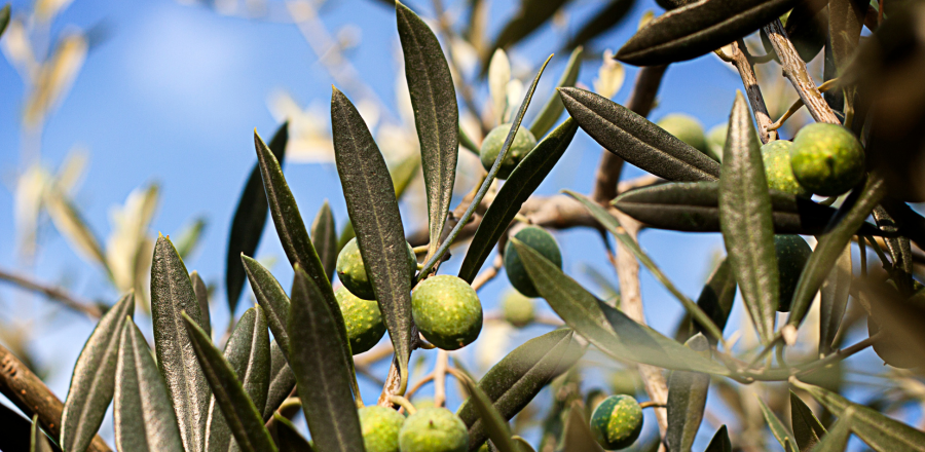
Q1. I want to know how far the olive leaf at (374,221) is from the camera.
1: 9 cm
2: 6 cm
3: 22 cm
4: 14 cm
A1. 4: 14 cm

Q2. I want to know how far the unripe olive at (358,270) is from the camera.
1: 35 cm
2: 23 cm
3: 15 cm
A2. 3: 15 cm

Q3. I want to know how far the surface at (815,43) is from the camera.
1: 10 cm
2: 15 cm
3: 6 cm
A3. 2: 15 cm

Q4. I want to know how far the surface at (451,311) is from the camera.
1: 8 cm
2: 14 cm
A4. 2: 14 cm

